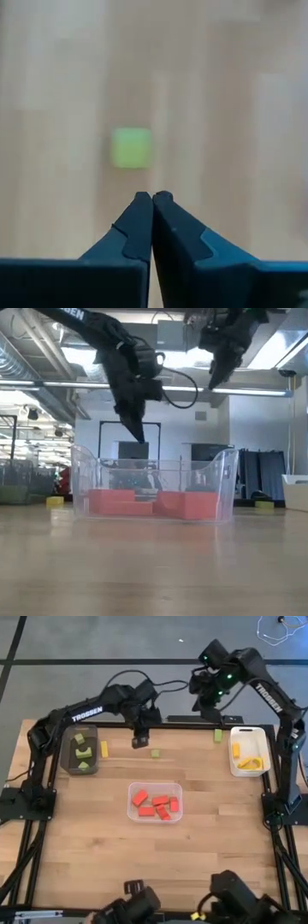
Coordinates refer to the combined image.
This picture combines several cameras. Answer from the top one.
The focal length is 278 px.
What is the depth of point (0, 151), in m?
0.245
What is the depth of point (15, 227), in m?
0.243
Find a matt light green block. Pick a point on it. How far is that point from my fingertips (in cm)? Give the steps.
Where the fingertips would meet: at (151, 204), depth: about 11.0 cm
Matt light green block: at (130, 147), depth: about 25.0 cm
Ahead = object depth - fingertip depth = 25.0 - 11.0 = 14.0 cm
Right of the fingertips: about -0.6 cm
Down from the fingertips: about -2.7 cm
Straight-line distance = sqrt(ahead^2 + right^2 + down^2) = sqrt(14.0^2 + (-0.6)^2 + (-2.7)^2) = 14.3 cm
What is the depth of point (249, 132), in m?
0.255
